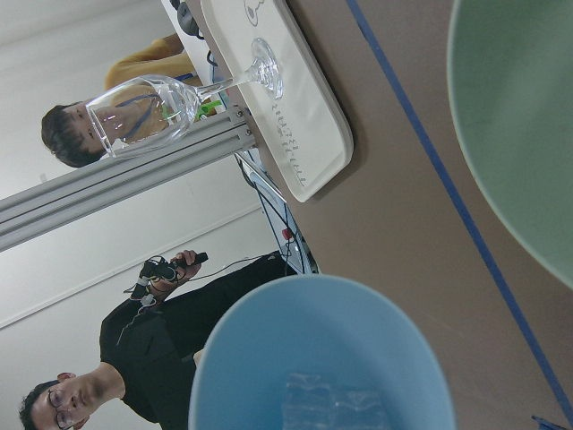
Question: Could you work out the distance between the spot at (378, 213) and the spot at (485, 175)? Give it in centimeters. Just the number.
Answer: 22.3

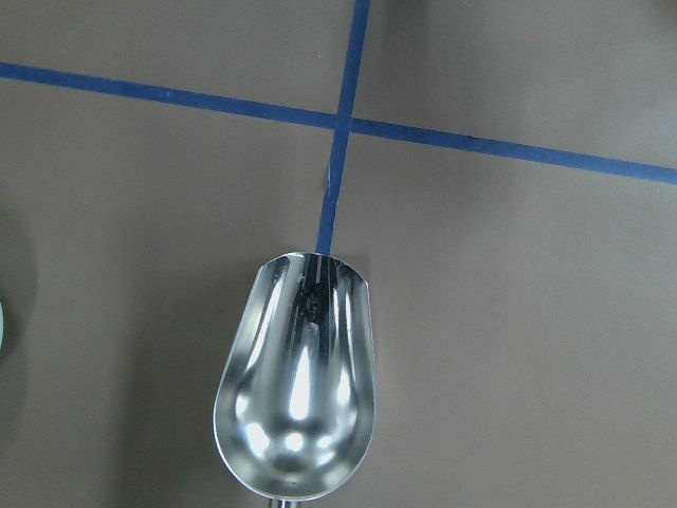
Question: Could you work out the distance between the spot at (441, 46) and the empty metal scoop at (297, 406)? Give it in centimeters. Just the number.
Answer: 25.2

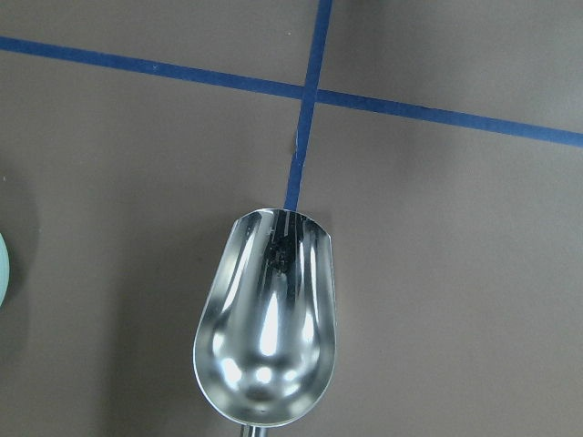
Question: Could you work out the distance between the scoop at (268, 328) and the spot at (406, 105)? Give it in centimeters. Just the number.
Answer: 19.3

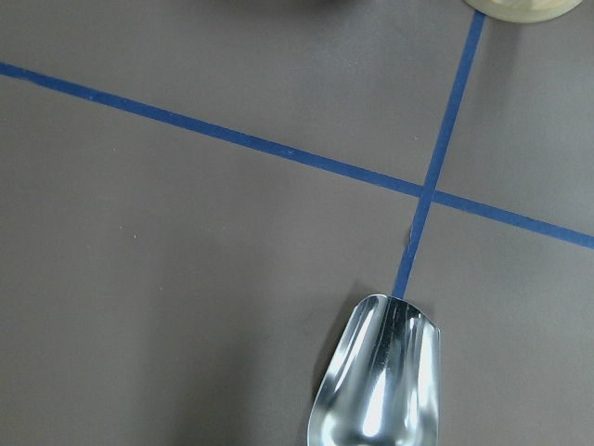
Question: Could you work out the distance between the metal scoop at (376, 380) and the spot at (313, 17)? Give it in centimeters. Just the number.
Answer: 29.4

